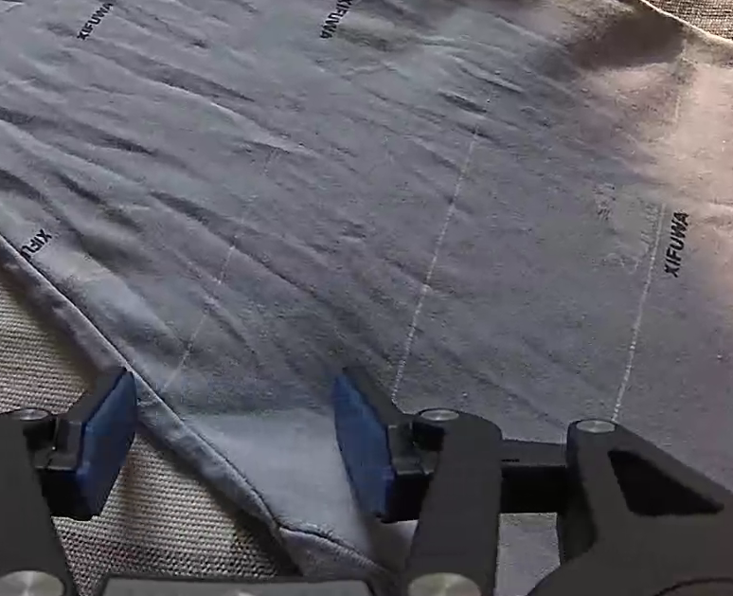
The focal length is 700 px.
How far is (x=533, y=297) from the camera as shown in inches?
6.67

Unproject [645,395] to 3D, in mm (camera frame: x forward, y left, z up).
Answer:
(158, -67, -24)

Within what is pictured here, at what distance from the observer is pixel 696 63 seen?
0.198 m

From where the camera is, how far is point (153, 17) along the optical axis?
0.700 ft

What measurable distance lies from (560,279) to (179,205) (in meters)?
0.101

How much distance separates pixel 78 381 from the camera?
167 millimetres

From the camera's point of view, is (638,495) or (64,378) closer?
(638,495)

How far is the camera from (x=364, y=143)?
189mm

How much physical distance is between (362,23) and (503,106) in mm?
53

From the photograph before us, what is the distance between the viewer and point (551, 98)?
0.191 meters

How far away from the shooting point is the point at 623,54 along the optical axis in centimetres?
19.6

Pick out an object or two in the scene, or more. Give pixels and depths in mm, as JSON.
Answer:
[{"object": "garment", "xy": [357, 139], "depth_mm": 189}]

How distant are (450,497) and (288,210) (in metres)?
0.115

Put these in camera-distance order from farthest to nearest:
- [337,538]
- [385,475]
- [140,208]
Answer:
1. [140,208]
2. [337,538]
3. [385,475]

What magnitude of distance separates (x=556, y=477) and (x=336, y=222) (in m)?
0.101

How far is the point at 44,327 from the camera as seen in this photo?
0.173 metres

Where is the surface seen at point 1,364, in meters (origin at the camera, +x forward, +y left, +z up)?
(0.169, 0.096, -0.019)

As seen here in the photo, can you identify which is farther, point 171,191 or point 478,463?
point 171,191
